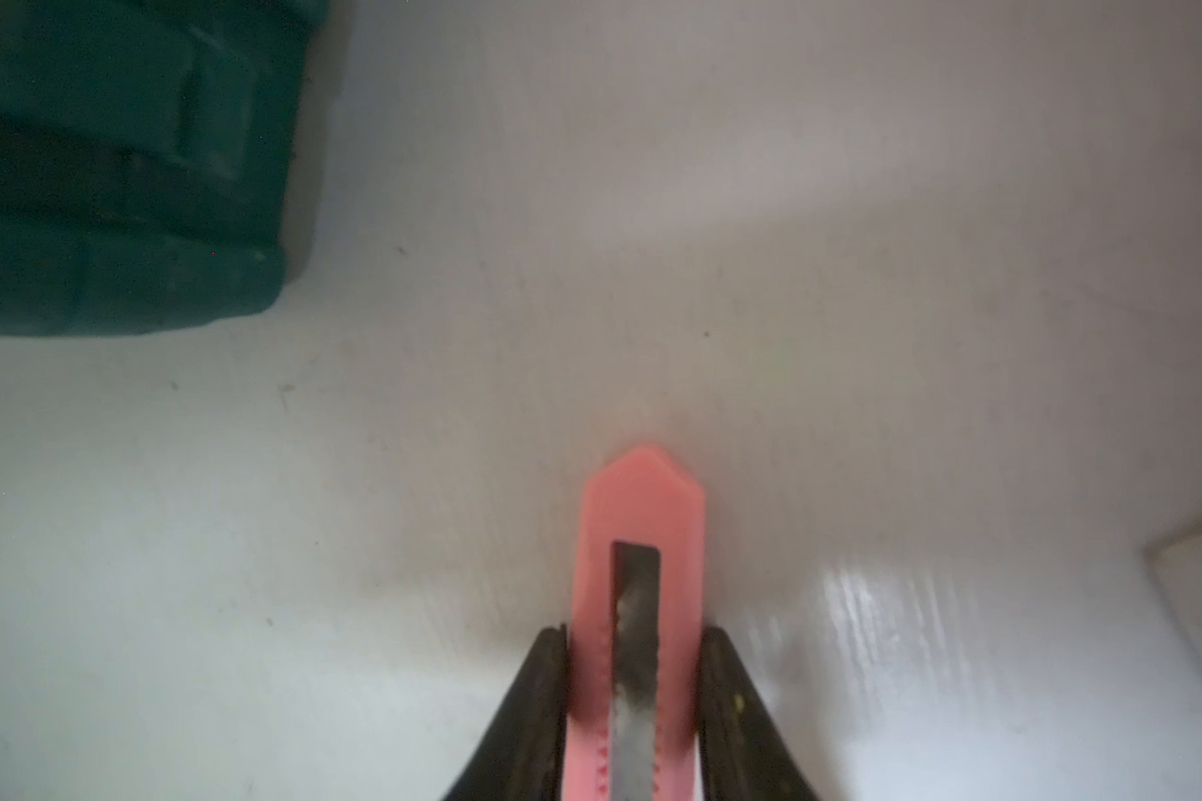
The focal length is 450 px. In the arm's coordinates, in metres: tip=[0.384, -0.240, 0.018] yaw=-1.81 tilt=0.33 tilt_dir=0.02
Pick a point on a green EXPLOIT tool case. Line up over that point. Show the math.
Green EXPLOIT tool case: at (143, 93)
Spot straight below the gripper: (633, 651)
Gap right in the picture ≈ -0.061 m
Gap up in the picture ≈ 0.092 m
Picture right, in the arm's axes = (cos(yaw), sin(yaw)) = (cos(-1.81), sin(-1.81)) = (-0.237, -0.972)
Picture up, in the arm's axes = (-sin(yaw), cos(yaw)) = (0.972, -0.237)
Move = gap right * picture right + gap up * picture up = -0.061 * (-0.237, -0.972) + 0.092 * (0.972, -0.237) = (0.104, 0.037) m
Target = tip + move = (0.384, -0.240) + (0.104, 0.037) = (0.488, -0.203) m
Length of the move = sqrt(0.104^2 + 0.037^2) = 0.110 m
Lined up before moving (within 0.02 m)? 0.110 >= 0.02, so no
